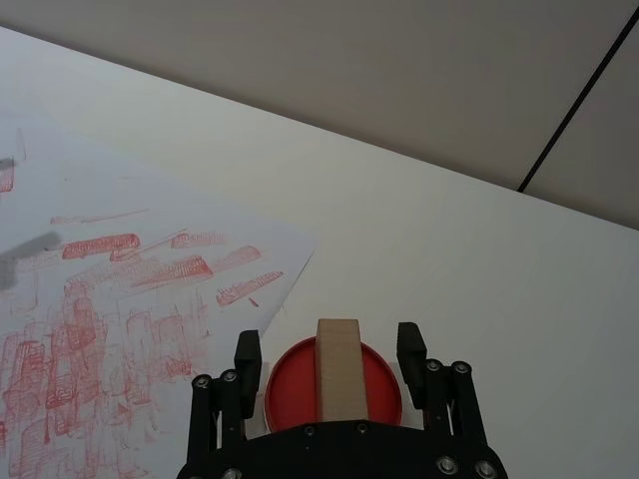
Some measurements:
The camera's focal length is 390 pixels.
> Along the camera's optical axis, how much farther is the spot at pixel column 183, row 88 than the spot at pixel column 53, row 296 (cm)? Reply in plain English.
Something like 14.1 cm.
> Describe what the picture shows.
A black two-fingered gripper is over a white table, with a round red object and a tan rectangular block between its fingers, beside a sheet of white paper covered in red marks.
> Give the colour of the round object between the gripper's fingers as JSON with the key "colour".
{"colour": "red"}
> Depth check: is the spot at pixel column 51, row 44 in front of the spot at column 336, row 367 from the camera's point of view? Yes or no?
No.
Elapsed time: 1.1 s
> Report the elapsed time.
The elapsed time is 1.1 s.
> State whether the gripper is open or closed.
The gripper is open.
